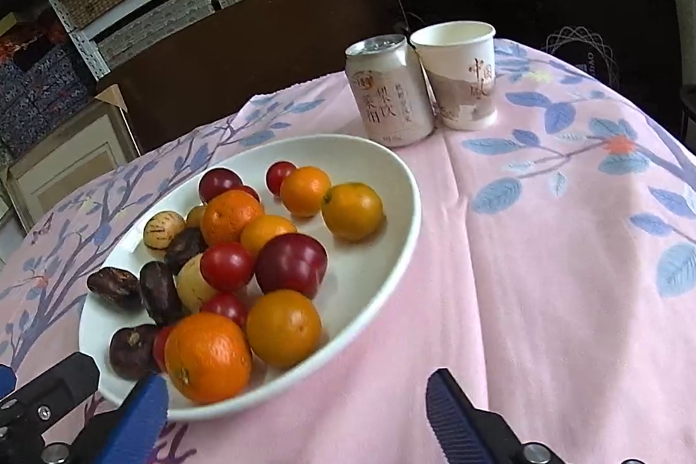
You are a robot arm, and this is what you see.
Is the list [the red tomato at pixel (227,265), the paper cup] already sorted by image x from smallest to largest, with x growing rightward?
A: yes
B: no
A: yes
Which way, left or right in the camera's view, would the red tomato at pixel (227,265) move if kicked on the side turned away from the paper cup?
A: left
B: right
B: right
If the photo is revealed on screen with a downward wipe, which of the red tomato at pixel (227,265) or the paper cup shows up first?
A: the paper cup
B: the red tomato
A: the paper cup
